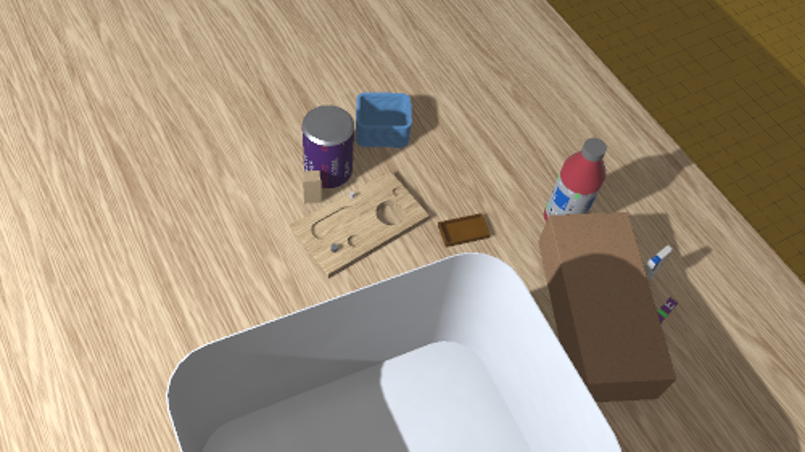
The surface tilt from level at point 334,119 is 0°.
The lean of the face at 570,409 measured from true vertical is 0°.
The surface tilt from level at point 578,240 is 0°.
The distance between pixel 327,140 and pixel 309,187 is 7.9 centimetres.
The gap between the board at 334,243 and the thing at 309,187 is 1.5 centimetres.
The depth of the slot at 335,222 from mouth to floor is 0.5 centimetres.
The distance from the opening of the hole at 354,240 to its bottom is 0.7 centimetres.
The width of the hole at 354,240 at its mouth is 2.1 centimetres.
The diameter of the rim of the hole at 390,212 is 4.4 centimetres.
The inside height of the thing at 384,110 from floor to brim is 4.2 centimetres.
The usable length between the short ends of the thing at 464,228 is 6.4 centimetres.
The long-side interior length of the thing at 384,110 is 7.5 centimetres.
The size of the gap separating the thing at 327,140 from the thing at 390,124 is 3.2 centimetres.
